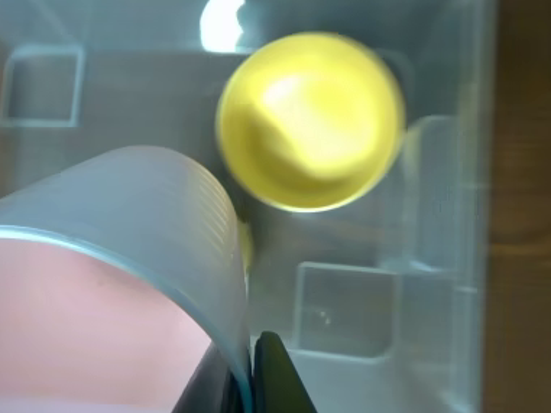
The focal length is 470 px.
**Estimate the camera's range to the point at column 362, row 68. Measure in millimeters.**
312

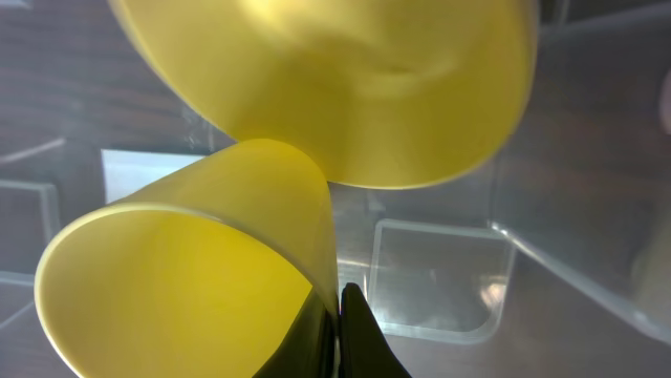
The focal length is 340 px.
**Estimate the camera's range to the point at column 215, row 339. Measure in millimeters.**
123

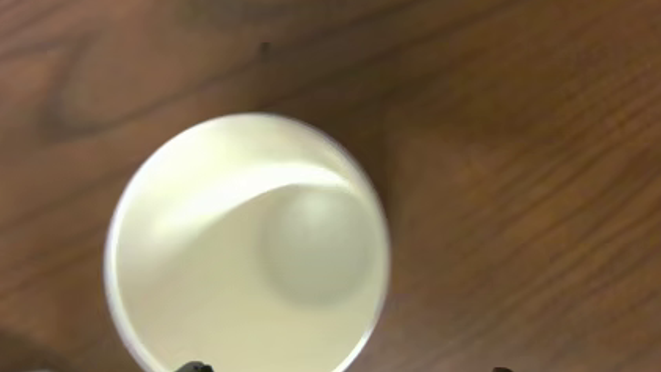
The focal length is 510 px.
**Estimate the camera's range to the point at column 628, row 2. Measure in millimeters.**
193

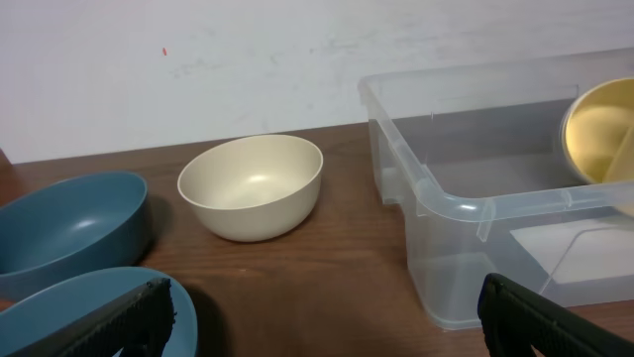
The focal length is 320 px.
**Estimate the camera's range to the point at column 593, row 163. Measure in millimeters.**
335

